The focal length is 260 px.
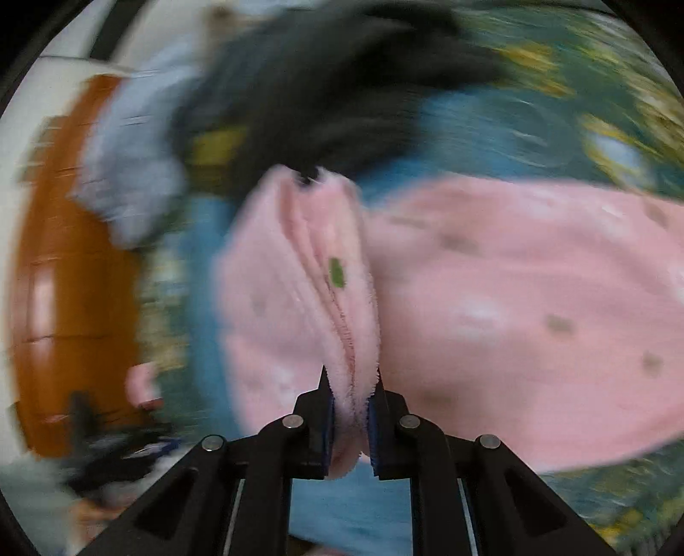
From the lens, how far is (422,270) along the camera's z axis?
215mm

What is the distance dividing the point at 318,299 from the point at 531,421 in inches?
7.78

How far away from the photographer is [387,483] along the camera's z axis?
246mm

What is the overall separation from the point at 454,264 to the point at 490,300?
42 mm

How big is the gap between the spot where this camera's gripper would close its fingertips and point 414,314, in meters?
0.101

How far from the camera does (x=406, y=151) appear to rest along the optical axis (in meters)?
0.252

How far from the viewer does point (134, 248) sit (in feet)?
2.307

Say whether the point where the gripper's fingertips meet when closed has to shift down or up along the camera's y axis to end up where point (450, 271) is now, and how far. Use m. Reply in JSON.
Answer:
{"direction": "up", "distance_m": 0.056}

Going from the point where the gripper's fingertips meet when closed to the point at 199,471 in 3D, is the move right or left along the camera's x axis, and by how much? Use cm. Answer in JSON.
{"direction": "left", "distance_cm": 3.7}

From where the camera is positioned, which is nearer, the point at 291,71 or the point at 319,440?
the point at 319,440

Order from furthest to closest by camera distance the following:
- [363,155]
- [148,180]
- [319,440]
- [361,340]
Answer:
[148,180] → [363,155] → [361,340] → [319,440]

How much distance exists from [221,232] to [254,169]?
0.614 ft

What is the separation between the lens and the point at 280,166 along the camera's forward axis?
29.8 cm

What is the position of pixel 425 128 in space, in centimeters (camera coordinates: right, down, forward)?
(8.9, -18.4, 24.0)

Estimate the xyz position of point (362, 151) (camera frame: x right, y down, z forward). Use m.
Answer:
(0.020, -0.164, 0.269)

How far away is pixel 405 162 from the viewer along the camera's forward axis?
0.832 feet

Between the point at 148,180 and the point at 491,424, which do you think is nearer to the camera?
the point at 491,424

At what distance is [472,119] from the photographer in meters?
0.211

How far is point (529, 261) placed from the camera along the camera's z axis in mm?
177

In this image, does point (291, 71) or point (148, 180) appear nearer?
point (291, 71)

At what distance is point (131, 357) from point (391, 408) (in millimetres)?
980

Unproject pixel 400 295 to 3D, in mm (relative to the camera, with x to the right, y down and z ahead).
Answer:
(47, 0, 218)

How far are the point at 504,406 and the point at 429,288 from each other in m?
0.118

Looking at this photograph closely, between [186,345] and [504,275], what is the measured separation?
1.988 feet

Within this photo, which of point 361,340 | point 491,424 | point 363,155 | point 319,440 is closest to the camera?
point 319,440

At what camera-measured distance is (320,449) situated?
0.211ft

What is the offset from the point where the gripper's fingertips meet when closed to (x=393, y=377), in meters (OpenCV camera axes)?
(0.039, 0.032, 0.082)
